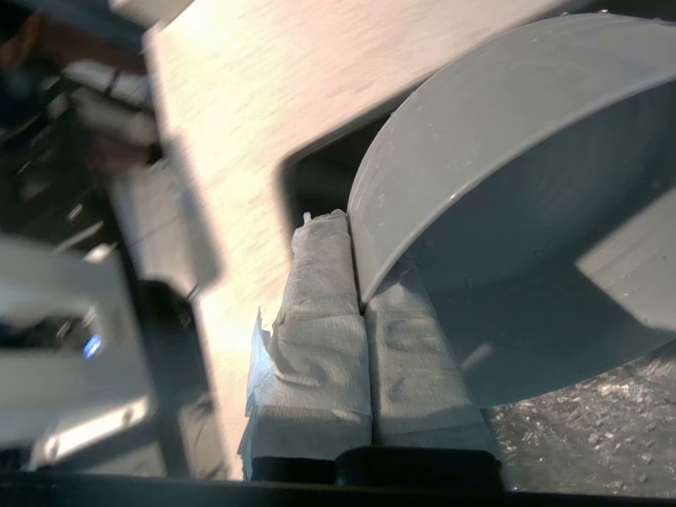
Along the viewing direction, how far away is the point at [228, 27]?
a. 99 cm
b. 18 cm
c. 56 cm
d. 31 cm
d
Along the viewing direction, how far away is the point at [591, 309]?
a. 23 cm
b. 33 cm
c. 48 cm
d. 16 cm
d
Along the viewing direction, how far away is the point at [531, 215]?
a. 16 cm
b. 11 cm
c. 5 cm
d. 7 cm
a
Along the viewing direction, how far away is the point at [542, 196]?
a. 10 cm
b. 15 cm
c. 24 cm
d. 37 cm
b
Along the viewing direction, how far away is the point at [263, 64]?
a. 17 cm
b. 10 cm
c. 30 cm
c
